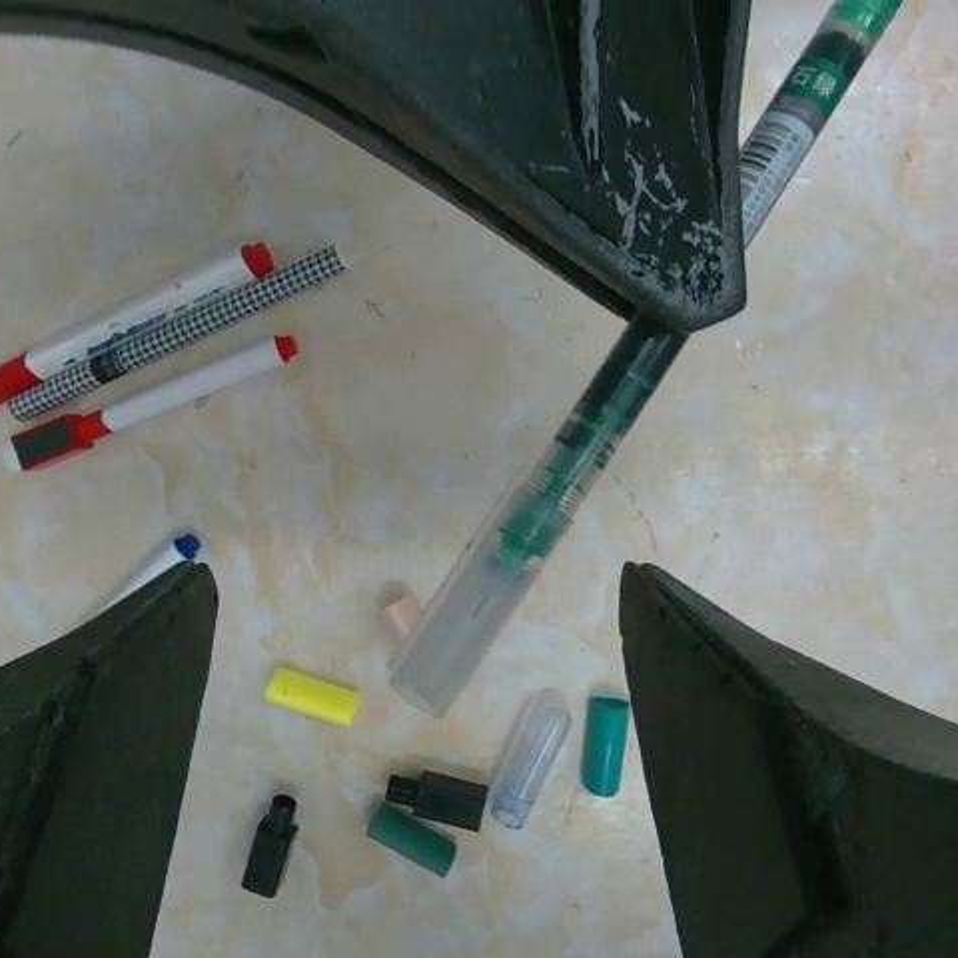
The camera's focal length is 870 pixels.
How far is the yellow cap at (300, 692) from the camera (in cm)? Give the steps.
Actual size ~ 3.0 cm
Endpoints: (270, 682), (356, 711)
Size in the image = sqrt((356 - 270)**2 + (711 - 682)**2) = 91 px
Depth = focal length * actual size / size in the image = 870 * 3.0 / 91 = 28.7 cm
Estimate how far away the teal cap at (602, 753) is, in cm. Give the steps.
Actual size ~ 3.2 cm
Endpoints: (598, 794), (609, 697)
Size in the image = sqrt((609 - 598)**2 + (794 - 697)**2) = 98 px
Depth = focal length * actual size / size in the image = 870 * 3.2 / 98 = 28.4 cm
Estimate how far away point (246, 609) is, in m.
0.303
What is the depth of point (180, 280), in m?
0.289
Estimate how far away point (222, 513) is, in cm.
30.2
